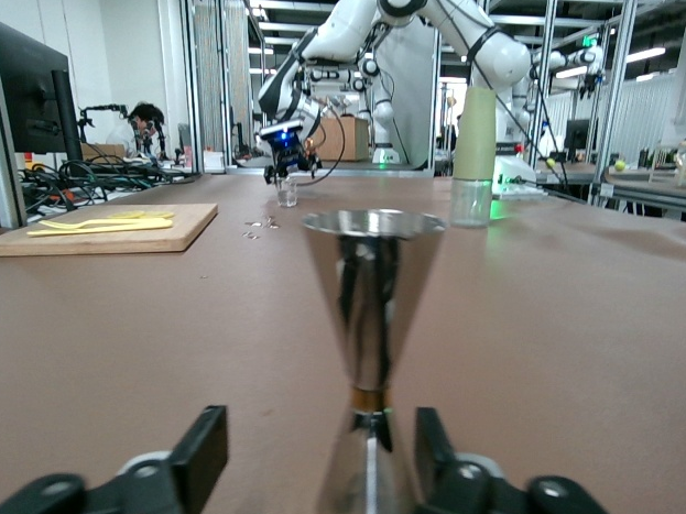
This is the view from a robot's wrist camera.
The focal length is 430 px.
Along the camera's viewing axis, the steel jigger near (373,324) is 144 millimeters out.
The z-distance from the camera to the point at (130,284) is 427 millimeters.
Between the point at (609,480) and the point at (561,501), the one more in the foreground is the point at (561,501).
